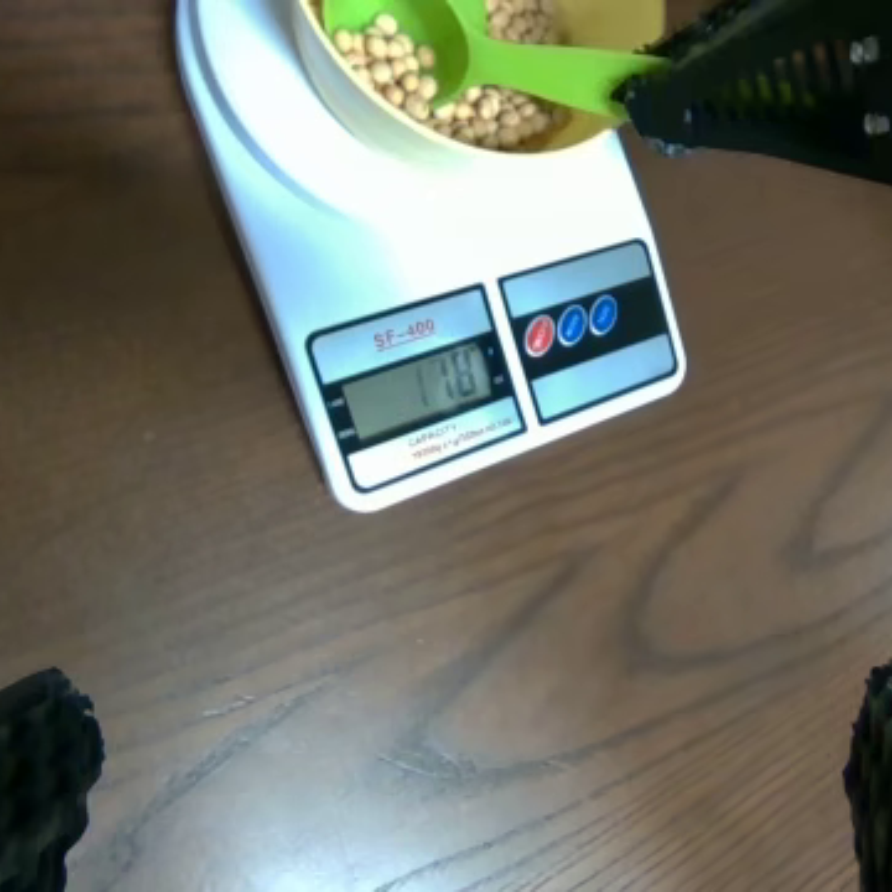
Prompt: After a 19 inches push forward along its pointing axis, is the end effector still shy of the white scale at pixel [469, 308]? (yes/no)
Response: No

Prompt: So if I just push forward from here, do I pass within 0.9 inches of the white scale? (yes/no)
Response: Yes

